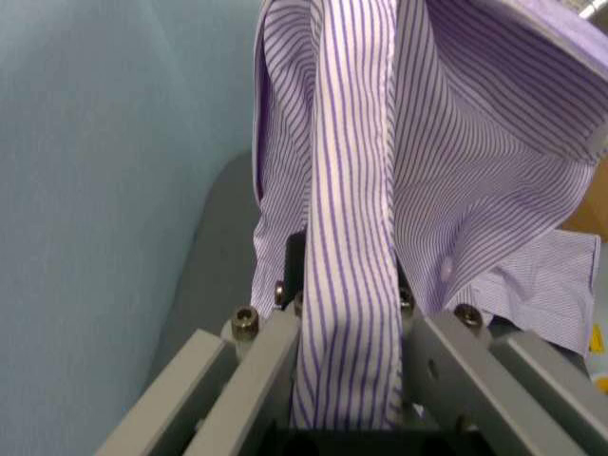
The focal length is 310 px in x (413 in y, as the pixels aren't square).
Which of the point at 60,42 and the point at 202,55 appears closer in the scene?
the point at 60,42

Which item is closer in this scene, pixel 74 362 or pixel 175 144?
pixel 74 362

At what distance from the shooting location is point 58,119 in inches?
15.69

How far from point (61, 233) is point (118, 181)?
10.3 cm

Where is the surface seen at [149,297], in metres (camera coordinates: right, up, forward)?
(-0.271, -0.091, 0.547)

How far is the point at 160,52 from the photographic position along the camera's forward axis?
554mm

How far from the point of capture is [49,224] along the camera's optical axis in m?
0.39

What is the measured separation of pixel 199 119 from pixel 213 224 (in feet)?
0.56

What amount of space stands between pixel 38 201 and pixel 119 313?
0.17 m

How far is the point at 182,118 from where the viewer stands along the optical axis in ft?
2.02

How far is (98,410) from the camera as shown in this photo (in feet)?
1.52

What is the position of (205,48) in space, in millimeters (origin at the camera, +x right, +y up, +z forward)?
(-183, 260, 587)

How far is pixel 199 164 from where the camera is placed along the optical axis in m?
0.67

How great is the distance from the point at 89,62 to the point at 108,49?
39mm

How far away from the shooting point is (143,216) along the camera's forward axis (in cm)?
53.0

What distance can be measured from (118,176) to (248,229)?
0.24 meters

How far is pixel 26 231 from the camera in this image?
362 millimetres

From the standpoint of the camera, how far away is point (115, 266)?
1.572 ft

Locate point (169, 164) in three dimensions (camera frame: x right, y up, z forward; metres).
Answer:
(-0.252, 0.093, 0.587)

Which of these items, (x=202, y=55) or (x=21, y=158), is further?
(x=202, y=55)

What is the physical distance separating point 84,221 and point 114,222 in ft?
0.16
